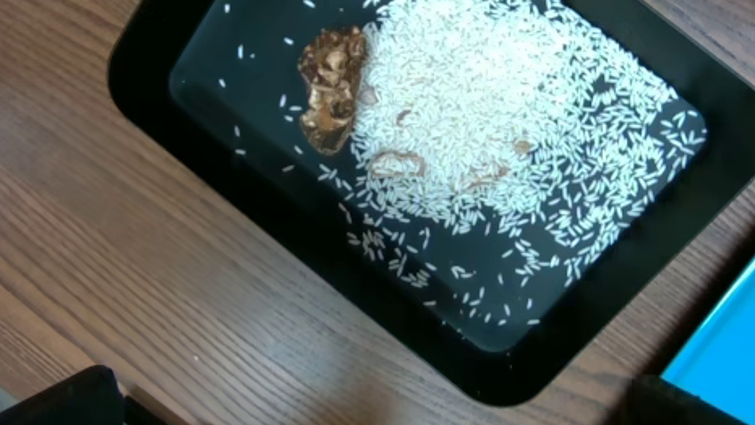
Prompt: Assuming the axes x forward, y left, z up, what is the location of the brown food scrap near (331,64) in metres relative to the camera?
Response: 0.254, 0.021, 0.071

